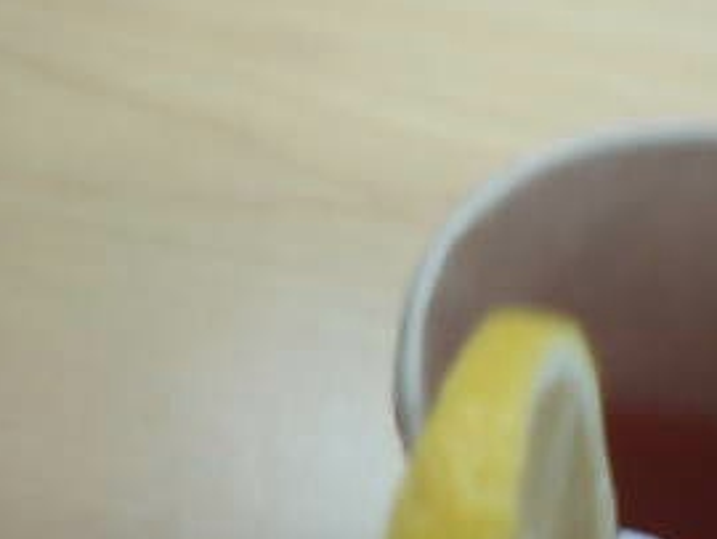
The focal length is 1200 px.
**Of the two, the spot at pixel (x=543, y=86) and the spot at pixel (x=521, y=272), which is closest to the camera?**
The spot at pixel (x=521, y=272).

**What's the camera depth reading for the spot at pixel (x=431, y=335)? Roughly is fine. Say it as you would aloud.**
Five inches.

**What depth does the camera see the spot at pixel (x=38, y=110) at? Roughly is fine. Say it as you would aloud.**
Twelve inches.

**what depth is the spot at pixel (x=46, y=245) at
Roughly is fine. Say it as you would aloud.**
Eleven inches.

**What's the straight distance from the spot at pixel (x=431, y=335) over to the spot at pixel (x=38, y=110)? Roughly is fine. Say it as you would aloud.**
Seven inches.

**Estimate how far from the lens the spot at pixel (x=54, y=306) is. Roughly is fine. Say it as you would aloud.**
Ten inches.

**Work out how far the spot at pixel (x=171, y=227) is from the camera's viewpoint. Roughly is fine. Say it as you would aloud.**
Eleven inches.

